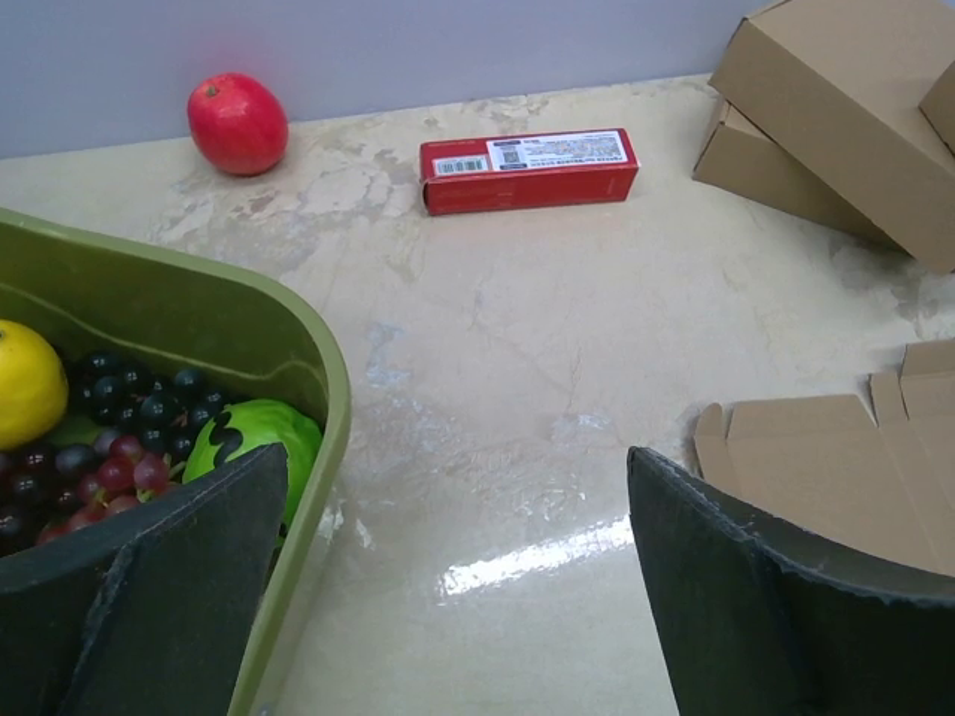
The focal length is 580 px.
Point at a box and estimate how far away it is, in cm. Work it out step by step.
Pixel: (578, 167)
Edges: (423, 179), (637, 162)
Apparent size = √((637 - 423)² + (179 - 162)²) = 215 px
Actual size ≈ 18.5 cm
Distance = focal length · actual size / apparent size = 580 · 18.5 / 215 = 49.9 cm
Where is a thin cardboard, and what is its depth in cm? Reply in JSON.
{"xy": [867, 484], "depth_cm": 42.9}
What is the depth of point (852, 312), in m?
0.500
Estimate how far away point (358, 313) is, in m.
0.458
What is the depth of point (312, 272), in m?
0.472
